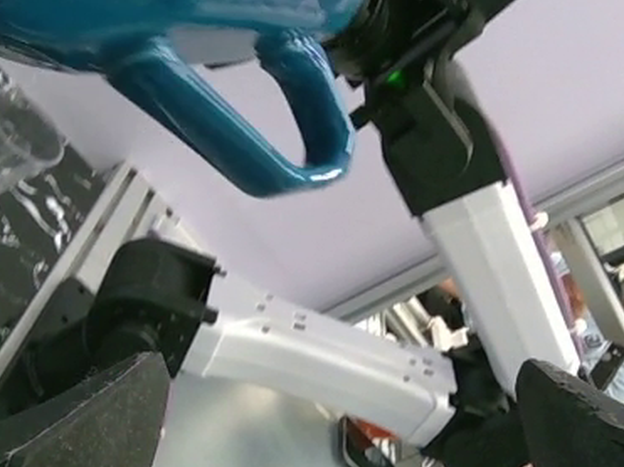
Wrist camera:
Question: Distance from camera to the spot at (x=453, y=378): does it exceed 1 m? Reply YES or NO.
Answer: NO.

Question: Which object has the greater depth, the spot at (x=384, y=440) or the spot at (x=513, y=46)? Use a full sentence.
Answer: Between the spot at (x=384, y=440) and the spot at (x=513, y=46), the greater distance from the camera belongs to the spot at (x=384, y=440).

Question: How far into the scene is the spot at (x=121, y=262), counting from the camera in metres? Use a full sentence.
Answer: From the viewpoint of this photo, the spot at (x=121, y=262) is 0.441 m away.

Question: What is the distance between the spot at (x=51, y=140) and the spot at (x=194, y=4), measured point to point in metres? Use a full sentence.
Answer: The straight-line distance between the spot at (x=51, y=140) and the spot at (x=194, y=4) is 0.445 m.

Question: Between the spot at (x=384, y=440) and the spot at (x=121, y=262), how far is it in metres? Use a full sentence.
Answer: As the crow flies, the spot at (x=121, y=262) to the spot at (x=384, y=440) is 0.633 m.

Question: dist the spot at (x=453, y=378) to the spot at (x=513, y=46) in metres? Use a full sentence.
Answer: A straight line from the spot at (x=453, y=378) to the spot at (x=513, y=46) would be 0.363 m long.

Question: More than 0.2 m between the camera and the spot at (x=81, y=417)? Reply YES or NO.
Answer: NO.

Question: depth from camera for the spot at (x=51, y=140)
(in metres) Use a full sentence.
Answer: Looking through the camera, the spot at (x=51, y=140) is about 0.524 m away.

